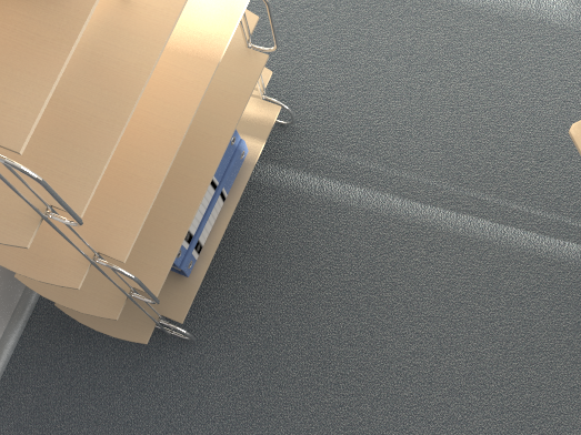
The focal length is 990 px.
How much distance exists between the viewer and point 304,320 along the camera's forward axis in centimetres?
226

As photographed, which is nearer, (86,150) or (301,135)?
(86,150)

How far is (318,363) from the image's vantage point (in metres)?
2.22

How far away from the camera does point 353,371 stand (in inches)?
86.9

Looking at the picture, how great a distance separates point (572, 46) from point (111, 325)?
127 centimetres

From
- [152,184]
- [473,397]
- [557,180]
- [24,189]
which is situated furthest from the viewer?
[557,180]

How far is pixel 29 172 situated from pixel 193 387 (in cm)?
111

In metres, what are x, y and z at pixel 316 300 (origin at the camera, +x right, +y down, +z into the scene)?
(0.06, 0.19, 2.27)

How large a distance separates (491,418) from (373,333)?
1.05 feet

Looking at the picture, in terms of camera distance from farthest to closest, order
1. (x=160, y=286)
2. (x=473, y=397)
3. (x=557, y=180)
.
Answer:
1. (x=557, y=180)
2. (x=473, y=397)
3. (x=160, y=286)

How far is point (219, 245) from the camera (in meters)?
2.33

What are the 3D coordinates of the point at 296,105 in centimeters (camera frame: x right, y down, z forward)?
(1, -27, 242)

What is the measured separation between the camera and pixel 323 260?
2.30 metres

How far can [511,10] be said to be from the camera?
2.45 m

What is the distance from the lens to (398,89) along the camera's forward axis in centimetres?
241

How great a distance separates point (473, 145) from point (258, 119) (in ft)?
1.68

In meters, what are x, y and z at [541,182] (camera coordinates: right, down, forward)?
(0.58, -0.08, 2.31)

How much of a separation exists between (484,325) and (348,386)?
336 millimetres

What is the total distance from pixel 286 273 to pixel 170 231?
429 millimetres

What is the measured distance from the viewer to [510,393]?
2161mm

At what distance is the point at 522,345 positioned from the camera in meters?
2.19

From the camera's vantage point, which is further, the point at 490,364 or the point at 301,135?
the point at 301,135

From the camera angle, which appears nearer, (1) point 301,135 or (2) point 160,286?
(2) point 160,286
